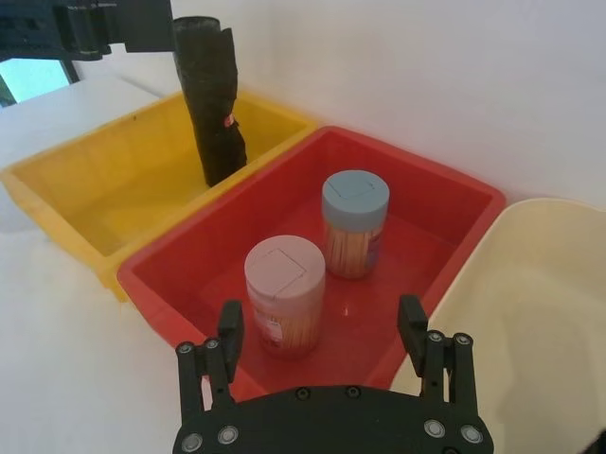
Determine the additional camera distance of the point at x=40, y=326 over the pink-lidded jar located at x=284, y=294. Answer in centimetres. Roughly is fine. 8
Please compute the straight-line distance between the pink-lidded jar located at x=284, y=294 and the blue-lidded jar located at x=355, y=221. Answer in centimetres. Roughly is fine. 8
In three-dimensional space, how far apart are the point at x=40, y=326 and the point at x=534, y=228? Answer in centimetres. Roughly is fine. 40
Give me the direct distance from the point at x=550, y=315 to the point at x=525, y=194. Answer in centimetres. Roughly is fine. 10
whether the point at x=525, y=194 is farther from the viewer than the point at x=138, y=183 Nope.
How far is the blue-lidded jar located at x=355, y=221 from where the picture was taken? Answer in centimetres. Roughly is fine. 27
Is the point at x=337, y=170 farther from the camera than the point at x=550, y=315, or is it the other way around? point at x=337, y=170
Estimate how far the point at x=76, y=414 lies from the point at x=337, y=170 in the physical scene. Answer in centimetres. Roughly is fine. 29
